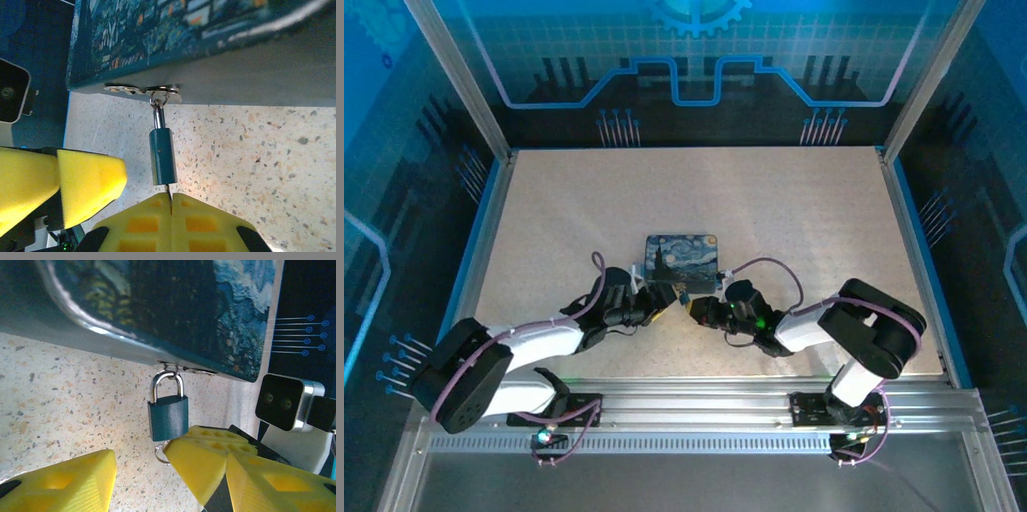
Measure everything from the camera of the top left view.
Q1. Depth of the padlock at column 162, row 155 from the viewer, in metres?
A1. Maybe 0.089 m.

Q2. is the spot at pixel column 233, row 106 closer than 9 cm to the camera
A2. no

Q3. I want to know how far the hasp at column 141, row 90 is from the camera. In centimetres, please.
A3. It's 9.5 cm away.

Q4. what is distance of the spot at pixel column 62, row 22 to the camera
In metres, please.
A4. Estimated at 0.591 m.

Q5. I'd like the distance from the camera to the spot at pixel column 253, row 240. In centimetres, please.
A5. It's 5.6 cm away.

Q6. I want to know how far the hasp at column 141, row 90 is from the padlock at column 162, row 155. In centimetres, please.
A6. It's about 3.1 cm.

